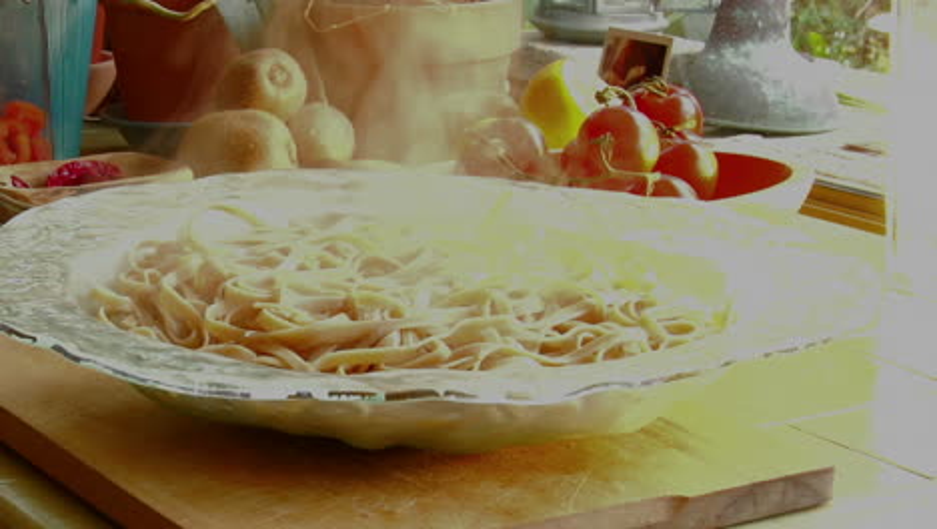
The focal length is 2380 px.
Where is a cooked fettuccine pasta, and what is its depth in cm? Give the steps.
Location: (387, 297)
Opposite edges: (93, 291), (723, 321)
Apparent size = sqrt((723 - 93)^2 + (321 - 291)^2) = 631 px
Physical size ≈ 28.3 cm
Distance from the camera = focal length * physical size / apparent size = 2380 * 28.3 / 631 = 106.7 cm
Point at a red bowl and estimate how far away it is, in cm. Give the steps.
Location: (761, 181)
Opposite edges: (719, 175), (809, 189)
Apparent size = sqrt((809 - 719)^2 + (189 - 175)^2) = 91 px
Physical size ≈ 5.3 cm
Distance from the camera = focal length * physical size / apparent size = 2380 * 5.3 / 91 = 138.6 cm
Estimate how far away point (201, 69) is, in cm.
164.9
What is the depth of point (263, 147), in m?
1.452
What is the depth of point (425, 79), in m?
1.553
